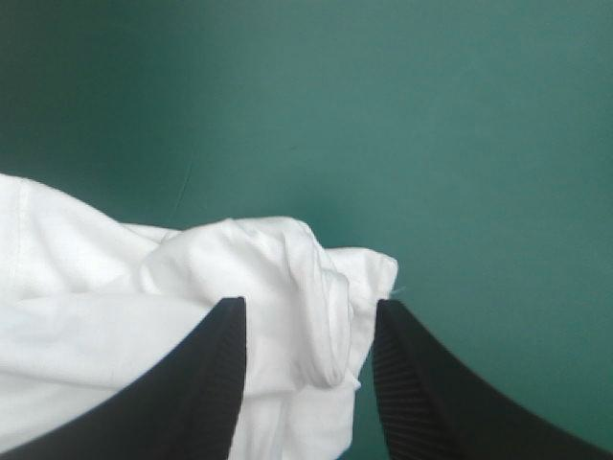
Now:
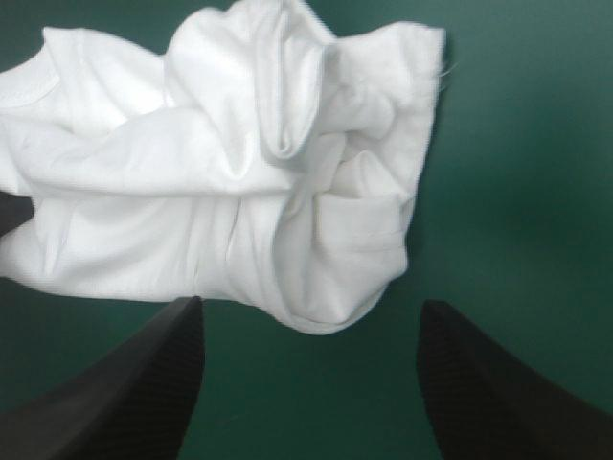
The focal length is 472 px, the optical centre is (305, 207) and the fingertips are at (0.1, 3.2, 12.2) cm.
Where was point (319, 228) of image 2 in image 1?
[292, 417]
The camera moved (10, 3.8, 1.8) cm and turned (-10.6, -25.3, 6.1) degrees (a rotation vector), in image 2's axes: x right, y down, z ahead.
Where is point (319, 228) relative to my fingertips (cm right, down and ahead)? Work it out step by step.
Match in image 1: (292, 417)
Lens distortion: small
With the camera's turn undone = (292, 417) rotated by (10.6, 25.3, -6.1) degrees = (526, 322)
Parallax in x = 526 - 319 = 207 px
Pixels from centre = 526 - 305 = 221 px
Depth = (focal length * move right - pixels from centre * move ahead) / parallax = (472 * 10 - 221 * 1.8) / 207 = (4720 - 397.8) / 207 = 4322.2 / 207 = 20.9 cm
Right of the camera = (x - centre x) * depth / focal length = (319 - 305) * 20.9 / 472 = 0.6 cm
Down from the camera = (y - centre y) * depth / focal length = (228 - 207) * 20.9 / 472 = 0.9 cm
From the fingertips = (right, down, depth) - fingertips = (0.6, 0.9, 20.9) - (0.1, 3.2, 12.2) = (0.5, -2.3, 8.7) cm
Is that point where the fingertips would close? no
